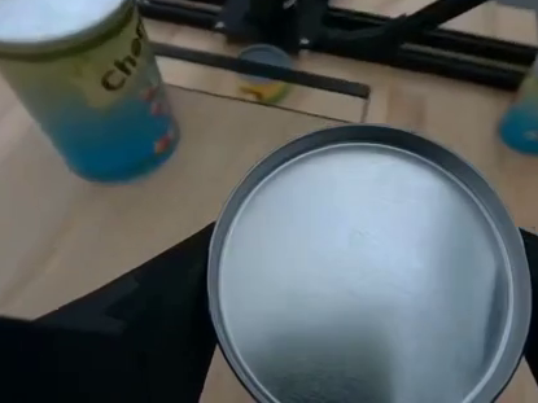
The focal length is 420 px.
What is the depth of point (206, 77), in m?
0.500
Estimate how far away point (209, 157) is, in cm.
25.5
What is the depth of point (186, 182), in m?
0.243
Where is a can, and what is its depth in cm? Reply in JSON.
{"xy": [44, 9], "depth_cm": 17.4}
